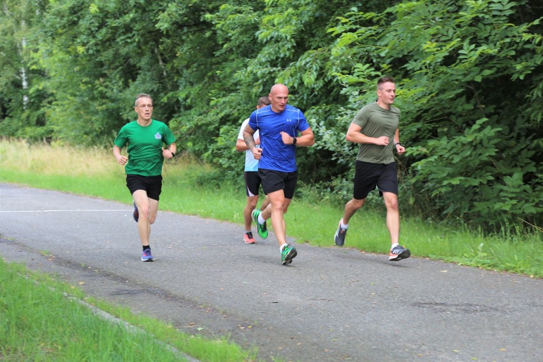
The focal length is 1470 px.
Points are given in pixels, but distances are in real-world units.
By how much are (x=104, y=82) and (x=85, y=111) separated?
4144 millimetres

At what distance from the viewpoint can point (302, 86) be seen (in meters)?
27.4

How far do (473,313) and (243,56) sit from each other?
2356 cm

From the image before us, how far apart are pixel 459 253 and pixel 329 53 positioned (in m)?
8.97

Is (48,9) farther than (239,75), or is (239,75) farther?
(48,9)

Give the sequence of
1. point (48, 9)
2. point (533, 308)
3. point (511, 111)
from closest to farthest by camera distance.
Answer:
point (533, 308) < point (511, 111) < point (48, 9)

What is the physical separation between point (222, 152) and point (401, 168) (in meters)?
10.3

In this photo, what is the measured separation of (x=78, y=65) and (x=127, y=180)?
119ft

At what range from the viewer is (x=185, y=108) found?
1864 inches

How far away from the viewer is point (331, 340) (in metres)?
10.1

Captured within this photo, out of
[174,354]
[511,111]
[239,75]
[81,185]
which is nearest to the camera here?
[174,354]

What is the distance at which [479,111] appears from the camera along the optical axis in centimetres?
1977

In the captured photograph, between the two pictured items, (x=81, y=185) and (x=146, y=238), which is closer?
(x=146, y=238)

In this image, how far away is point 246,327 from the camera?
1082cm

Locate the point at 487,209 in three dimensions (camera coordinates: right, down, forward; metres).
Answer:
(2.72, 0.37, 18.56)

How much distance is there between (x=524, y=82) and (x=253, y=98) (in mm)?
12092

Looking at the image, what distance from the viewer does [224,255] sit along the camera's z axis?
57.4 ft

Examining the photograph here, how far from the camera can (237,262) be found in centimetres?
1637

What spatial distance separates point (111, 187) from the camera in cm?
3712

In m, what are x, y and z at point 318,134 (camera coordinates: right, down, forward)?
(0.80, -0.79, 25.14)

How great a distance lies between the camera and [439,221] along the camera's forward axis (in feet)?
71.6

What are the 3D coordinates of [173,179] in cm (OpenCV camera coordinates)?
(-272, -4, 4069)

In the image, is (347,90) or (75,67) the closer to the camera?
(347,90)
